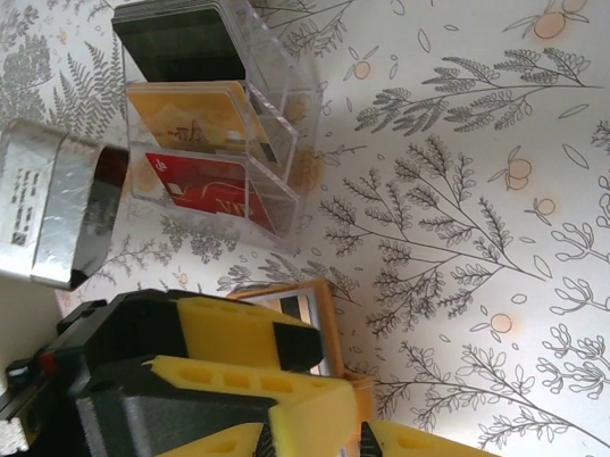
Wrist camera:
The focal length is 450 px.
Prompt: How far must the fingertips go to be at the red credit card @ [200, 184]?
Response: 8.0 in from the fingertips.

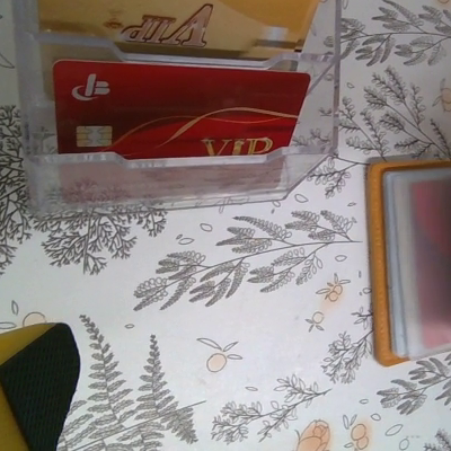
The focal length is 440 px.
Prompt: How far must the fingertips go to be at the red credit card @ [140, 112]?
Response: 3.5 in from the fingertips.

